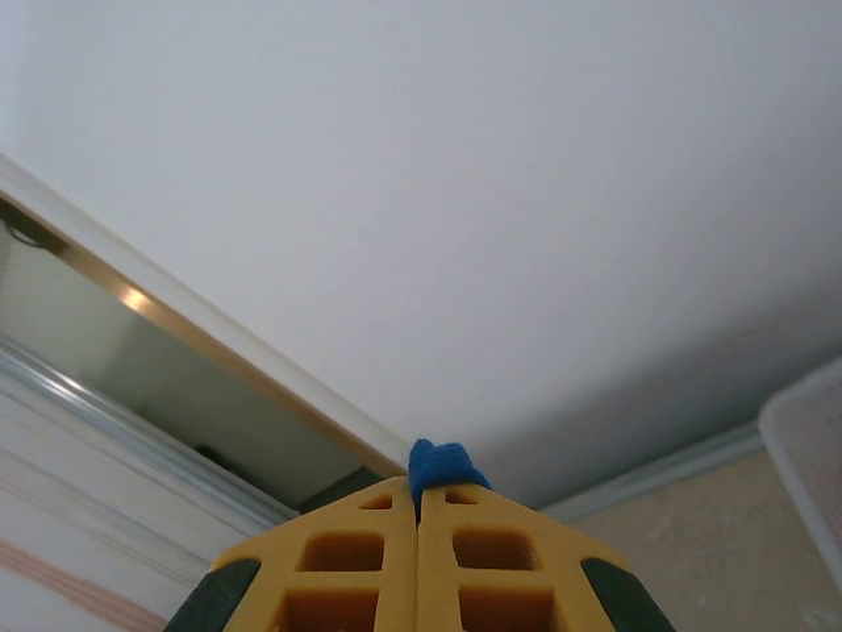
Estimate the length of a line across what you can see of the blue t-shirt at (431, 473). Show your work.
Actual size ~ 1.1 cm
Endpoints: (410, 483), (469, 457)
Size in the image = sqrt((469 - 410)**2 + (483 - 457)**2) = 64 px
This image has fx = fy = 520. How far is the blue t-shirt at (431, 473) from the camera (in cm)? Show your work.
Depth = focal length * actual size / size in the image = 520 * 1.1 / 64 = 8.9 cm
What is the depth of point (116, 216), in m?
0.750
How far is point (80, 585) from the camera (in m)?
0.777
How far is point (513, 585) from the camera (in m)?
0.059
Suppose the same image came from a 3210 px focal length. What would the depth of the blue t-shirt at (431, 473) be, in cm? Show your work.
Depth = focal length * actual size / size in the image = 3210 * 1.1 / 64 = 55.2 cm
